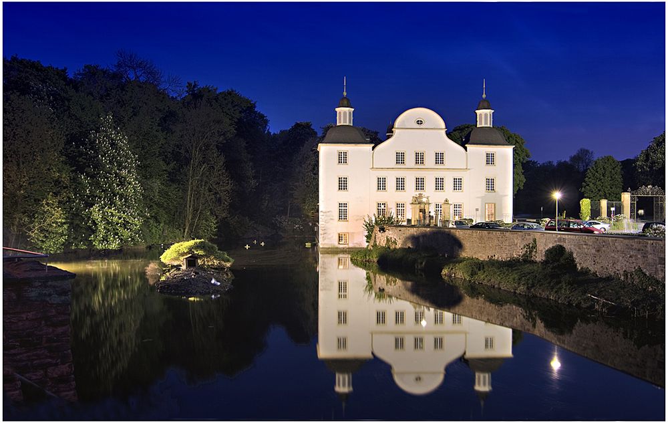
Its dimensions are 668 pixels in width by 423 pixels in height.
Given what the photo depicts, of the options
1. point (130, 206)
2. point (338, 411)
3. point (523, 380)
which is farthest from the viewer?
point (130, 206)

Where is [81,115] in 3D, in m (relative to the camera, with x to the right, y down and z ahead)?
(-14.15, -5.40, 34.62)

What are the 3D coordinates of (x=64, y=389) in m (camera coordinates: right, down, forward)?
(-4.39, 2.90, 10.04)

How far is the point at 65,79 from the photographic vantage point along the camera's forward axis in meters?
42.6

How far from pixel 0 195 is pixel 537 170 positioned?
6942 centimetres

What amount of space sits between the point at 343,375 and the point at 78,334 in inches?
257

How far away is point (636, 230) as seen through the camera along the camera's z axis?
1339 inches

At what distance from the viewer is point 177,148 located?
43.1 metres

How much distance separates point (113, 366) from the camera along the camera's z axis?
11.7m

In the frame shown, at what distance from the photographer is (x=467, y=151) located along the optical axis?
38.6m

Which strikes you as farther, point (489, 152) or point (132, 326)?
point (489, 152)

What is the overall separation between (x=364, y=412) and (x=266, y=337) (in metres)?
5.72

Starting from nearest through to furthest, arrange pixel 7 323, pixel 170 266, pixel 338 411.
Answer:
1. pixel 338 411
2. pixel 7 323
3. pixel 170 266

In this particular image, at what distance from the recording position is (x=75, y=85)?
1671 inches

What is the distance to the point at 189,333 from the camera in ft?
47.3

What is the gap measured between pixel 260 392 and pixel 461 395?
11.0 ft

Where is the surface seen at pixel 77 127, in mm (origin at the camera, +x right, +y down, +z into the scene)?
(-14444, -4746, 34781)

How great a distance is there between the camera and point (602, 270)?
59.6 ft

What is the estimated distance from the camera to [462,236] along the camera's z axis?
2692cm

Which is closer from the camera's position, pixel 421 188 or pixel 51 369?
pixel 51 369

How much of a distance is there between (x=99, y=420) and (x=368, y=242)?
91.4ft

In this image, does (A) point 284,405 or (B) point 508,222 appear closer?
(A) point 284,405

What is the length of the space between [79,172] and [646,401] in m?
31.0
